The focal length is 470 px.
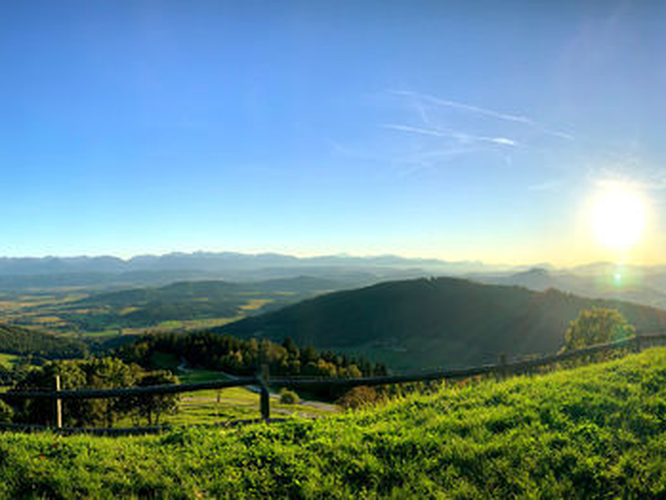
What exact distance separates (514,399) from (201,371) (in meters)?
57.9

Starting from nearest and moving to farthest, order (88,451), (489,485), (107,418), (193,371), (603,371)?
(489,485)
(88,451)
(603,371)
(107,418)
(193,371)

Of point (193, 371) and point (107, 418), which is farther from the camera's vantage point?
point (193, 371)

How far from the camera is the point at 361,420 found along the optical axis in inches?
262

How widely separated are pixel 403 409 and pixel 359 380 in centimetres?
220

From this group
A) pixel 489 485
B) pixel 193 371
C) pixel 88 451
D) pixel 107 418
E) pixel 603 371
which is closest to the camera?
pixel 489 485

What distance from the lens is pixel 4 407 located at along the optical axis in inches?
1339

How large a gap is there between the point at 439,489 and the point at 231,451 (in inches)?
100

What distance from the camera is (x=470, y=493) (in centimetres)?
417

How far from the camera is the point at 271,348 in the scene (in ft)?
225

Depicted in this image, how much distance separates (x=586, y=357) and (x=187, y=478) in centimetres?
1268

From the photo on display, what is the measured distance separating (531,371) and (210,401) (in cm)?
3009

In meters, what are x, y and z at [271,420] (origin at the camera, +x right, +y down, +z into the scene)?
(-0.99, 2.88, 7.96)

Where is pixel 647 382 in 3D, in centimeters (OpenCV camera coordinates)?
(513, 215, 719)

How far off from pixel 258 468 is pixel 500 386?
4.59 metres

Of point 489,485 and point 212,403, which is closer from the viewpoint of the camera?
point 489,485

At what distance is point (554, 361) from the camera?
11394 mm

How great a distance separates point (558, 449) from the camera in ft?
15.8

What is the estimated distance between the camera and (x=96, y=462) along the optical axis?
5.41 meters

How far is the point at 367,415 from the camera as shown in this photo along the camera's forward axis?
699cm

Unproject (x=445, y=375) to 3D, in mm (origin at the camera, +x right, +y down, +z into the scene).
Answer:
(2348, 2572, 9445)

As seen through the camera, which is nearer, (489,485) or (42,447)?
(489,485)

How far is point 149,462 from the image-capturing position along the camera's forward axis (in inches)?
211
